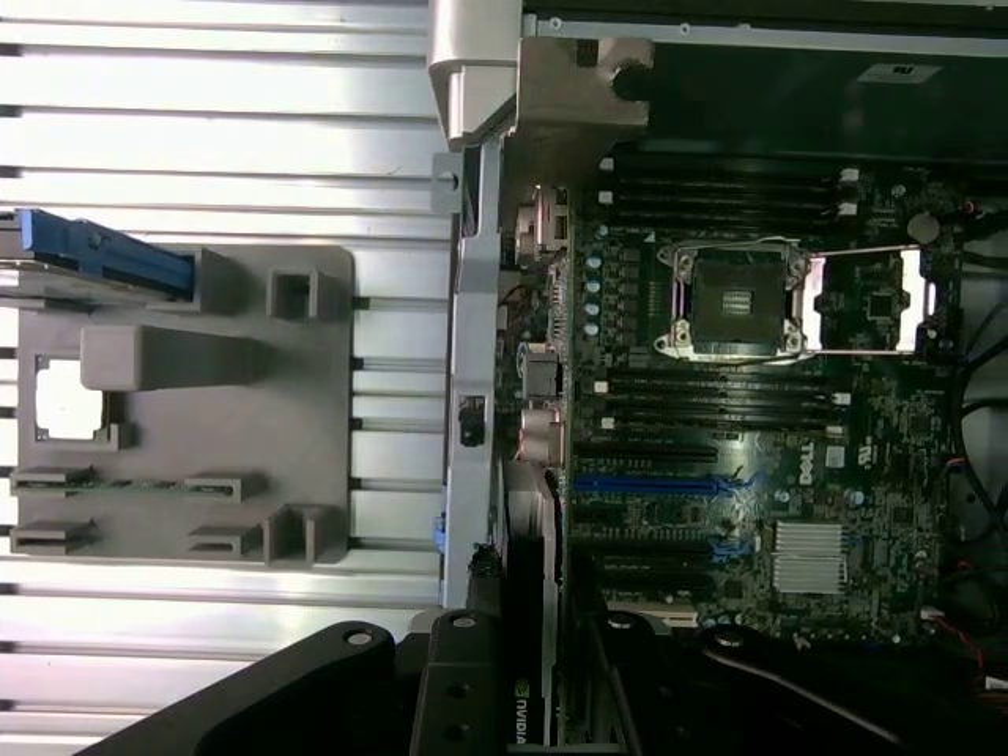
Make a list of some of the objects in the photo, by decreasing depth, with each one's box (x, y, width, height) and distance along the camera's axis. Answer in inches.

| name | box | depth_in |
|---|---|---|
| green computer motherboard | [554, 153, 421, 490] | 15.2 |
| silver heatsink | [773, 521, 74, 73] | 15.2 |

